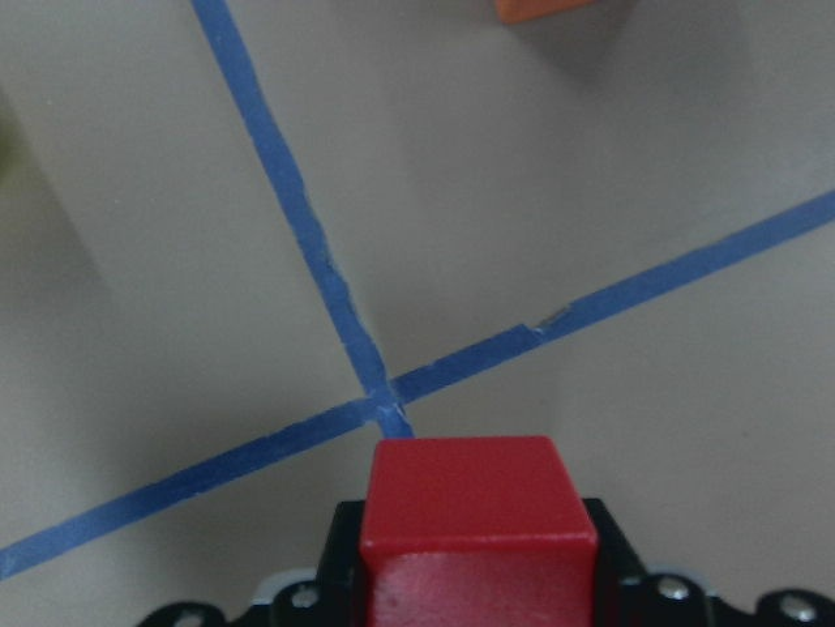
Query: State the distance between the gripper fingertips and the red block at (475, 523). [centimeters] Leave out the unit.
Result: 3.0
